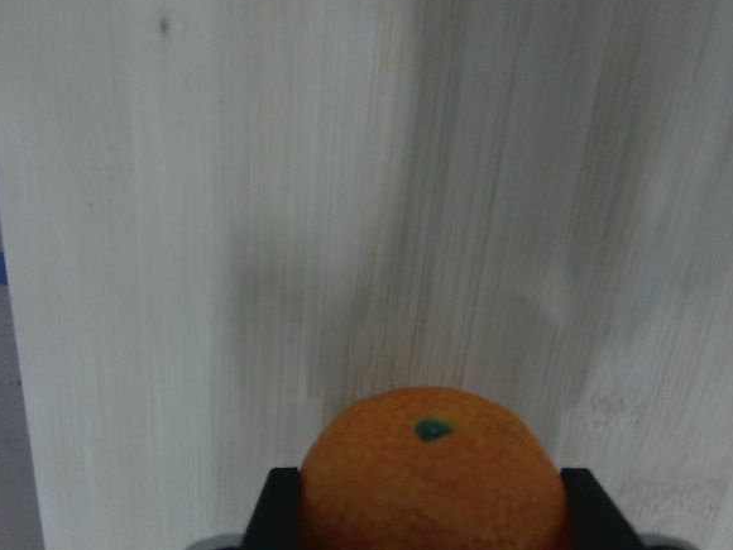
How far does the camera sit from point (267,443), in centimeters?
17.7 centimeters
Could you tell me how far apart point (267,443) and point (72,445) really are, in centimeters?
5.7 centimeters
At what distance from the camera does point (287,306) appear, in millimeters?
163 millimeters
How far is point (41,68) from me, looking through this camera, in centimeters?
14.1 centimeters
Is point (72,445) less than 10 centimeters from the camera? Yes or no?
No
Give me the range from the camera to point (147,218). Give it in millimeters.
153 millimeters
